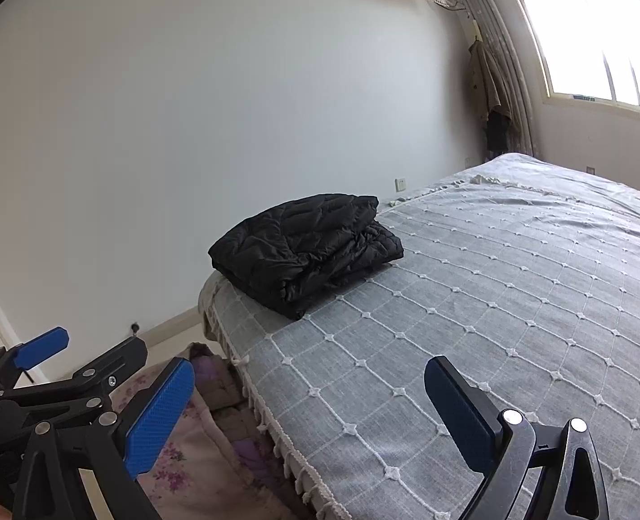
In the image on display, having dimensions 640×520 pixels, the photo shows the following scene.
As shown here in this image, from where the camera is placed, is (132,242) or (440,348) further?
(132,242)

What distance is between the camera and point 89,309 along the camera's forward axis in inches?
42.78

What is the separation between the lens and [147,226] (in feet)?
3.775

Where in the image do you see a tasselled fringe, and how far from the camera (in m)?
(300, 459), 0.209 m

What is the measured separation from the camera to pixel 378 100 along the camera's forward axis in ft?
4.925

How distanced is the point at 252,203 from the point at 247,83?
63.5 centimetres

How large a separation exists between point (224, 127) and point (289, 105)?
1.174 feet

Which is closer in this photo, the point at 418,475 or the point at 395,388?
the point at 418,475

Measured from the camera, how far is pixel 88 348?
1.117 m

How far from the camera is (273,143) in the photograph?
1320 millimetres

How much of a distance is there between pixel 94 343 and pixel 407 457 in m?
1.673

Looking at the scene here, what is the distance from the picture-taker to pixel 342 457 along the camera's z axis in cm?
20.1

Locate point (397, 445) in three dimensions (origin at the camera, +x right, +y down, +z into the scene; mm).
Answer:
(71, 163, 201)

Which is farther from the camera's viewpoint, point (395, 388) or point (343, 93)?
point (343, 93)

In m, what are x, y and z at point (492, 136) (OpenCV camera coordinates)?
(1.393, -1.022, 1.776)

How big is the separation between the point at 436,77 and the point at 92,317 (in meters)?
2.737

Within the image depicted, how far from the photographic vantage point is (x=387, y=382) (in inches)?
10.63

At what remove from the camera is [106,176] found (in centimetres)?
97.7
